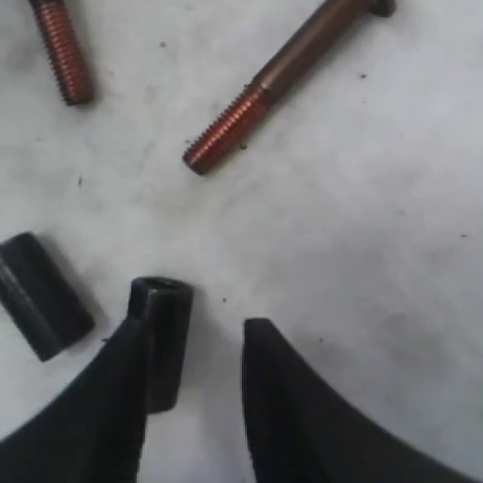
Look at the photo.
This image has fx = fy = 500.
Query: Estimate the real-world distance between the short sleeve at (163,324) and the long bolt at (281,79).
Result: Around 7.4 centimeters.
Query: Roughly how long would you say the loose sleeve at (34,294) is?
Result: Around 3.4 centimeters.
Query: What's the distance from my viewpoint to the short sleeve at (163,324)?
Result: Around 13.6 centimeters.
